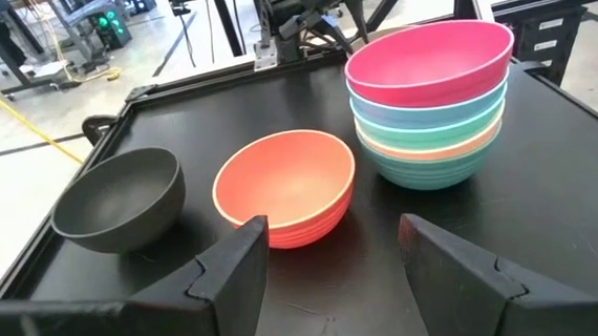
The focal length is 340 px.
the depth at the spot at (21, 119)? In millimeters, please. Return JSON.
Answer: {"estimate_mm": 1070}
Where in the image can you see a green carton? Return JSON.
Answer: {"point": null}
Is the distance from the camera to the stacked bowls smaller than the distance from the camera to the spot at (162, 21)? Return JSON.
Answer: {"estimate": true}
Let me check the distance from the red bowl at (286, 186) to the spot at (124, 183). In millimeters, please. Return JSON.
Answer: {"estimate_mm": 223}
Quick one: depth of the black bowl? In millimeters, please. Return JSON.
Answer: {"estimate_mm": 450}
